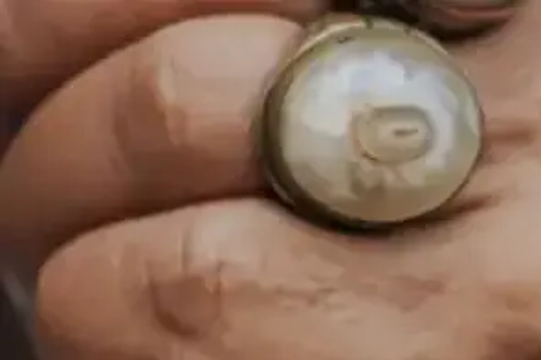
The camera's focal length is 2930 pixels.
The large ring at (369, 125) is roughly 2.3 centimeters across.
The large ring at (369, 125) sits 29.8 centimeters from the camera.
